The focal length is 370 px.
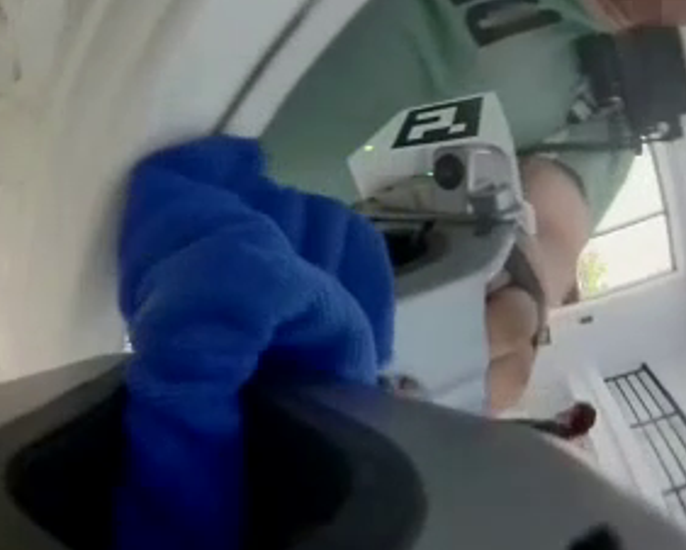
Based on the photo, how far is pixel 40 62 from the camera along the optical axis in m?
0.085

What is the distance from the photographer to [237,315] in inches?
3.27

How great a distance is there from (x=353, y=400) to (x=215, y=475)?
37 millimetres

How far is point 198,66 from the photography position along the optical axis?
0.076 m

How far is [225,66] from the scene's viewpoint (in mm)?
82

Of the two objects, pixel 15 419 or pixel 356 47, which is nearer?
pixel 15 419

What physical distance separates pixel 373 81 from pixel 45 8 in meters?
0.463

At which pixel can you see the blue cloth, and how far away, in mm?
(229, 283), 82 mm

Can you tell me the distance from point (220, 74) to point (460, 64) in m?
0.499

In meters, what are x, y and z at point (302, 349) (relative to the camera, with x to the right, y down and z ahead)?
(-0.009, 0.019, 0.096)

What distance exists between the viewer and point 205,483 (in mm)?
84

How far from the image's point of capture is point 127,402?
0.080 meters

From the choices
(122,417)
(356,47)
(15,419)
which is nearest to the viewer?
(15,419)

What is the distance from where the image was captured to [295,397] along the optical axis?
85mm

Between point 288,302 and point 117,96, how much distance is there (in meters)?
0.070

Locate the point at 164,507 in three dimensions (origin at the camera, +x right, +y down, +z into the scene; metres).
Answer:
(-0.038, 0.061, 0.082)

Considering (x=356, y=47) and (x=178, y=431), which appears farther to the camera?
(x=356, y=47)

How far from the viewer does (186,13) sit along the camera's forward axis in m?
0.064
